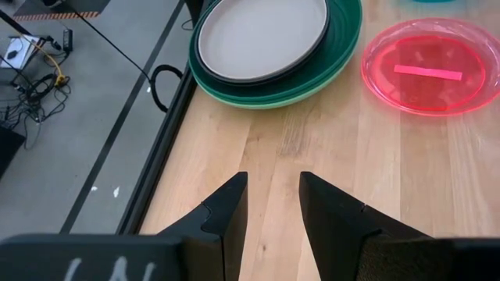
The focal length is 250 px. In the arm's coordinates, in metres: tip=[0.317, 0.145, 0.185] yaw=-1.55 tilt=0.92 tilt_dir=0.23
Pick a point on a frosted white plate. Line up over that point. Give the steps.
Frosted white plate: pixel (262, 35)
Going straight down, the gripper lands at: (311, 252)
Gap right in the picture ≈ -0.029 m
Gap up in the picture ≈ 0.288 m
Picture right, in the arm's axes = (cos(yaw), sin(yaw)) = (cos(-1.55), sin(-1.55)) = (0.021, -1.000)
Picture up, in the arm's axes = (-sin(yaw), cos(yaw)) = (1.000, 0.021)
Move = gap right × picture right + gap up × picture up = -0.029 × (0.021, -1.000) + 0.288 × (1.000, 0.021) = (0.287, 0.035) m
Target = tip + move = (0.317, 0.145) + (0.287, 0.035) = (0.604, 0.180) m
Distance to move = √(0.287² + 0.035²) = 0.289 m
Already lined up (within 0.02 m)? 0.289 ≥ 0.02, so no
